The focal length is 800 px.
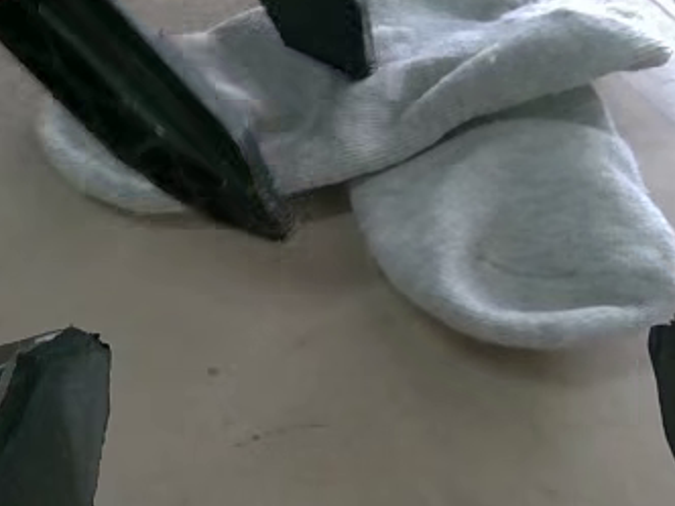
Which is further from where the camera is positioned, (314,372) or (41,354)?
(314,372)

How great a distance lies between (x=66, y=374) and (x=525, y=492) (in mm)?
114

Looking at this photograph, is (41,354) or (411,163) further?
(411,163)

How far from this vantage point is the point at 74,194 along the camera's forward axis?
0.20 metres

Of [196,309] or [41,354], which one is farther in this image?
[196,309]

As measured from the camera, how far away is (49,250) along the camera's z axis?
0.632ft

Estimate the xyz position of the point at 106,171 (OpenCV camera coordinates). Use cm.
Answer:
(-5.9, -2.1, 20.2)

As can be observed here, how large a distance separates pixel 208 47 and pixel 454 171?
0.09 meters

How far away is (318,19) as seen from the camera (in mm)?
231

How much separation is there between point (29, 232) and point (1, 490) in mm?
140

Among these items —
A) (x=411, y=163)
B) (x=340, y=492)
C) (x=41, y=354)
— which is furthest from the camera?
(x=411, y=163)

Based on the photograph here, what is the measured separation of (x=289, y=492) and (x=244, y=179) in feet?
0.24

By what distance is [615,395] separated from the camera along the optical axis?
186 mm

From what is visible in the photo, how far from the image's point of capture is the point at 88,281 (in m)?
0.19

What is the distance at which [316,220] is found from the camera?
210mm

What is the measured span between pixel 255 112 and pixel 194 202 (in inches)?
1.68

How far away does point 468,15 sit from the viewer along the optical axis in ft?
0.84

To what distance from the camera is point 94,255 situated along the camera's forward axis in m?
0.19

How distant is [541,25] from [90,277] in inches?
5.34

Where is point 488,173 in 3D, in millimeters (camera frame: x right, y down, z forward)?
(40, -21, 211)

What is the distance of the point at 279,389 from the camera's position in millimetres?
178

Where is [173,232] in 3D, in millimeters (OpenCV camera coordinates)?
(-42, -5, 201)

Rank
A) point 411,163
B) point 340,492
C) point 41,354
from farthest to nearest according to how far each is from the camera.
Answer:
1. point 411,163
2. point 340,492
3. point 41,354
